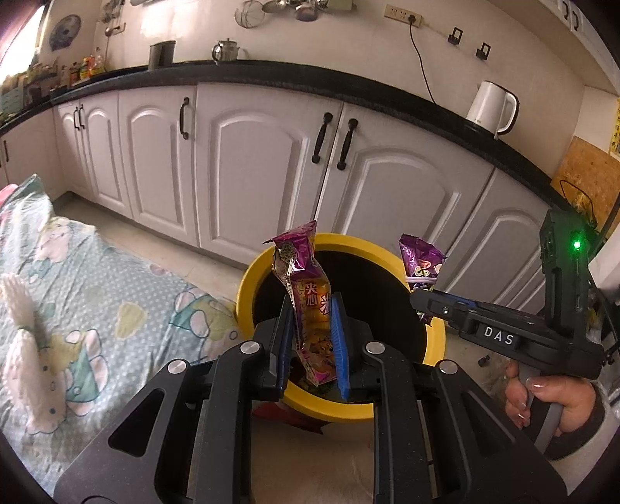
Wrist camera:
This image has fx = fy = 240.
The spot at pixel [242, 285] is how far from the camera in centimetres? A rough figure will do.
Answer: 27 cm
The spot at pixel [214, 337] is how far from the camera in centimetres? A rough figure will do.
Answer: 17 cm
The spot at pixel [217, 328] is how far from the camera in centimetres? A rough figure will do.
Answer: 18 cm
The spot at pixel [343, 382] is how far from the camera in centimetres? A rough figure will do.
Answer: 7 cm
